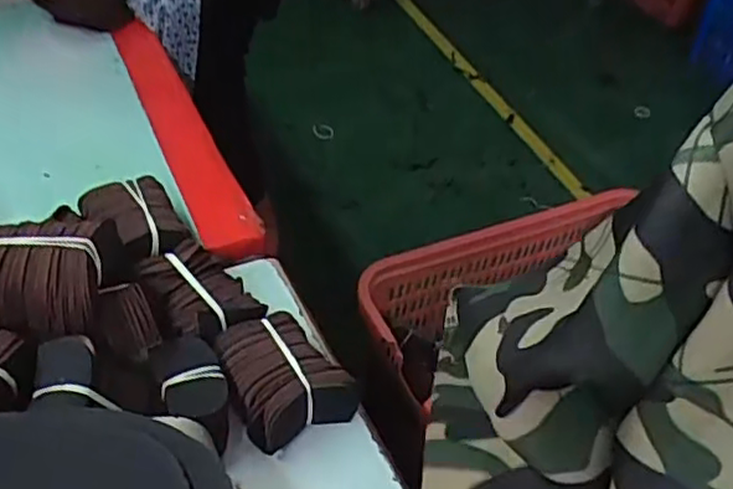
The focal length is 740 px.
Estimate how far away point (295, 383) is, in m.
0.558
